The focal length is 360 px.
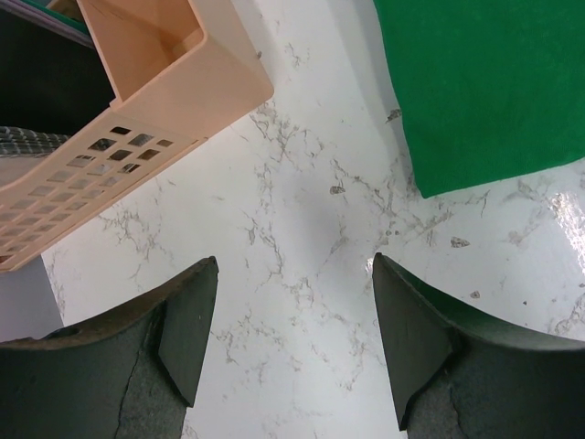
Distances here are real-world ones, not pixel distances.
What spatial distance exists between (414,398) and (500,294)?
0.150 metres

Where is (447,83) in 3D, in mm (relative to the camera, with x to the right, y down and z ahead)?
(87, -80, 207)

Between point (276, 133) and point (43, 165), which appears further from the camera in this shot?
point (276, 133)

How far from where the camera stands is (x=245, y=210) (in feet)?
0.889

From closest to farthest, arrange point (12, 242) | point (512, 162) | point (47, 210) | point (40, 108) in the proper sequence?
1. point (512, 162)
2. point (40, 108)
3. point (47, 210)
4. point (12, 242)

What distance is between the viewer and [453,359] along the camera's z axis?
0.073m

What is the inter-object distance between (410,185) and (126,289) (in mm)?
249

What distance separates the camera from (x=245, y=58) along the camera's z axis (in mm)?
225

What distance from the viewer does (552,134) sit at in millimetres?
189

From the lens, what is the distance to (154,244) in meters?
0.299

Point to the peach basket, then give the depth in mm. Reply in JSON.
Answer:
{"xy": [164, 82], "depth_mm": 193}

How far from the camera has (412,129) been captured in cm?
21.5

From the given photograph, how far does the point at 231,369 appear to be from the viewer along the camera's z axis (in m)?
0.278

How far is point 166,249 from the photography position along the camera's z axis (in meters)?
0.295

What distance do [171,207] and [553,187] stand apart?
267 millimetres

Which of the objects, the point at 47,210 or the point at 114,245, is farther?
the point at 114,245

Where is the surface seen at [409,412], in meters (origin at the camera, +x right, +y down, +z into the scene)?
(0.032, 0.055, 0.103)

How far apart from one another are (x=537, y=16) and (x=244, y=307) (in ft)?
0.850
